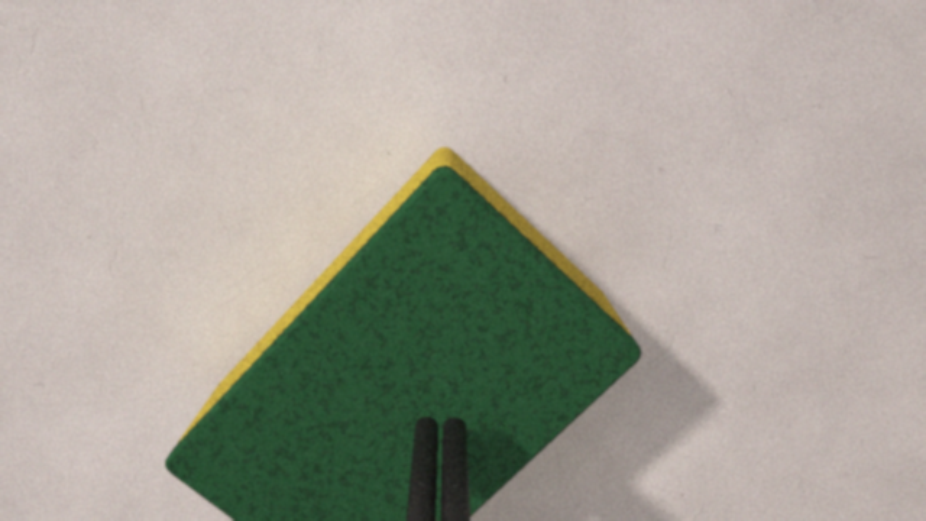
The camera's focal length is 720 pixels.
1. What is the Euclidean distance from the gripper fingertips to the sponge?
~1.9 centimetres.
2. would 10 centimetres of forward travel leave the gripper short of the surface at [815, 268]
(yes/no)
No.
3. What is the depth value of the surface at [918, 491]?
~21.1 centimetres.
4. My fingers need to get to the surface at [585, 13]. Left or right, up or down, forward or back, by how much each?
Right: 3.5 centimetres, up: 8.5 centimetres, forward: 5.3 centimetres.
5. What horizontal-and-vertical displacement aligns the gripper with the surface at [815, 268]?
Right: 9.9 centimetres, up: 2.1 centimetres.
